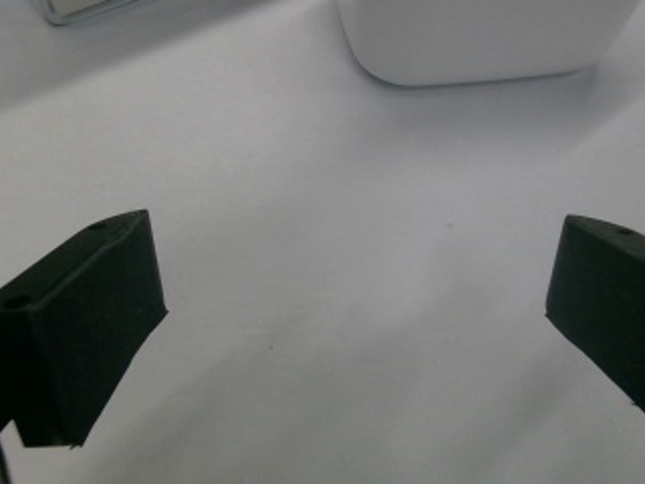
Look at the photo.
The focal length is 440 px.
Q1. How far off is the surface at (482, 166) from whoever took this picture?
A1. 16.5 centimetres

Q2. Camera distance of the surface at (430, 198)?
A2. 15.7 centimetres

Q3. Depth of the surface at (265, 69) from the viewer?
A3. 19.7 centimetres

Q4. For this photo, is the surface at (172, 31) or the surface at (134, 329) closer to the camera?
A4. the surface at (134, 329)

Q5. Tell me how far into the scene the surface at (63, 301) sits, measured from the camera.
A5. 6.6 centimetres

